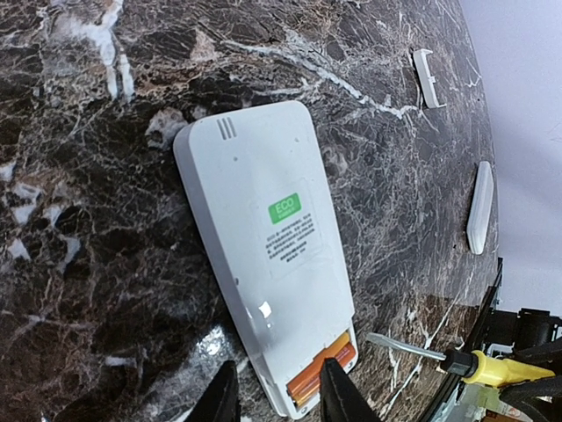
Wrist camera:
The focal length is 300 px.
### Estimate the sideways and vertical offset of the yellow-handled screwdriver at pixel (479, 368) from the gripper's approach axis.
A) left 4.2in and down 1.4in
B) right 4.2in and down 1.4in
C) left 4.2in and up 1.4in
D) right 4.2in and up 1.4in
B)

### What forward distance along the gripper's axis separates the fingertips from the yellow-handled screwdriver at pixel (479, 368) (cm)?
1.3cm

